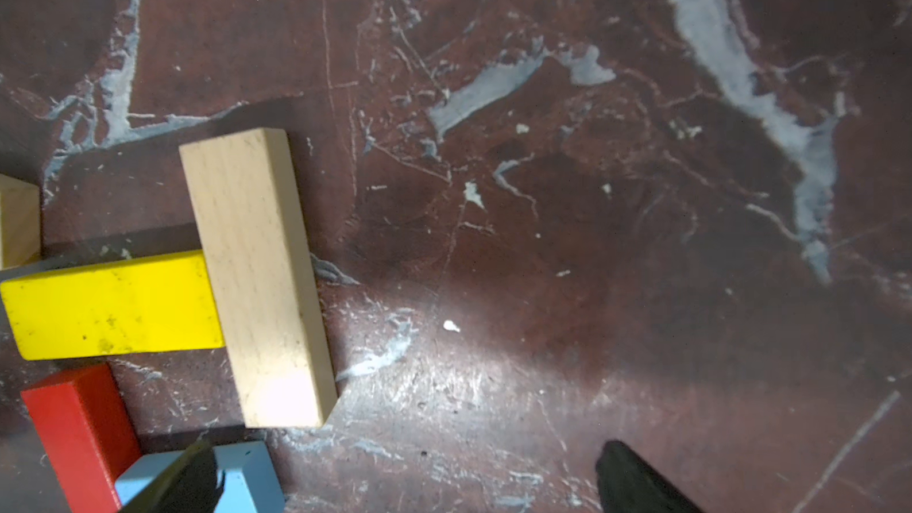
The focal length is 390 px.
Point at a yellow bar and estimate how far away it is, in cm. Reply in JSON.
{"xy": [140, 304], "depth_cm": 13.3}
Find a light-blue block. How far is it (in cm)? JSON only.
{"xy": [251, 502], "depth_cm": 13.9}
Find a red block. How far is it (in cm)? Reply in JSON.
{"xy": [75, 405], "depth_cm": 14.8}
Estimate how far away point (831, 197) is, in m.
0.098
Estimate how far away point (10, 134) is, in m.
0.148
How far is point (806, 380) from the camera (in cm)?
10.7
